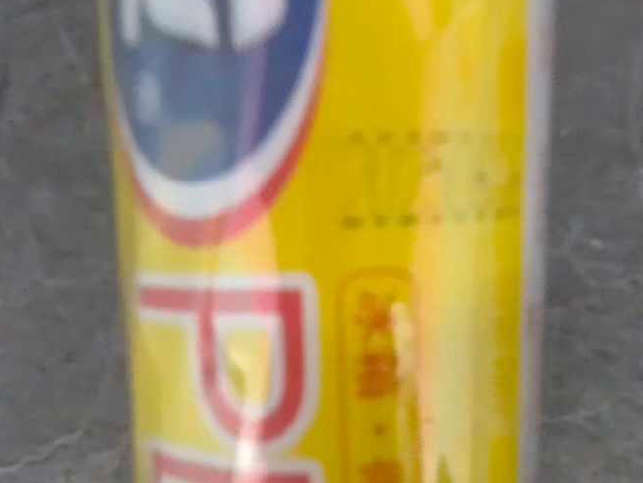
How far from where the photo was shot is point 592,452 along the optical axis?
0.289 feet

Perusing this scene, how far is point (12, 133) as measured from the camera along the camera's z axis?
0.088 m

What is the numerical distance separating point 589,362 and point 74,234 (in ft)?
0.230

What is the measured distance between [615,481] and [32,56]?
9.3cm

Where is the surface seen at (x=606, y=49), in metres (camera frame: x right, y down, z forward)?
(0.036, -0.022, 0.086)

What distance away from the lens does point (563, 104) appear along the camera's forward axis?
0.284 ft

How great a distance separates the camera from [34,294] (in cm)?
8.9

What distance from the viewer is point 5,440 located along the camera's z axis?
89 mm

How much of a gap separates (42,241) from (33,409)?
0.070 ft

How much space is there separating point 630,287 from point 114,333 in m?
0.069

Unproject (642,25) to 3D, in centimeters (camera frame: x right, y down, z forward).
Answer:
(4.0, -2.4, 8.6)

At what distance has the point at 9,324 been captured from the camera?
0.291ft

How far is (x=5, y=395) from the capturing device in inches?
3.50

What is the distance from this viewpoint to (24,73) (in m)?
0.088

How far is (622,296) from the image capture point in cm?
8.7

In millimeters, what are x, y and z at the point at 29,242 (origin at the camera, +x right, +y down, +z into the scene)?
(-38, 1, 88)
